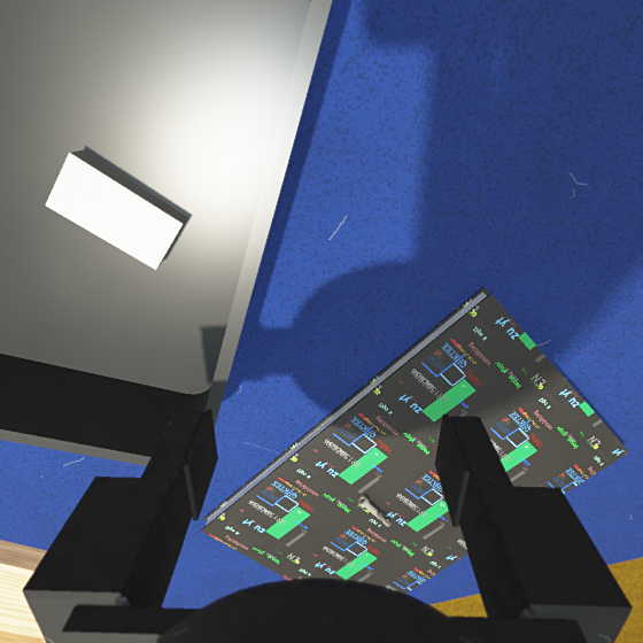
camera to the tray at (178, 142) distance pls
168 millimeters

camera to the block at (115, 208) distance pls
164 millimeters

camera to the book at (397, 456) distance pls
239 millimeters

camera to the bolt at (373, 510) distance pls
250 millimeters

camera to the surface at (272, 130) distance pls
168 millimeters

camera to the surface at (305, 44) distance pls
117 millimeters

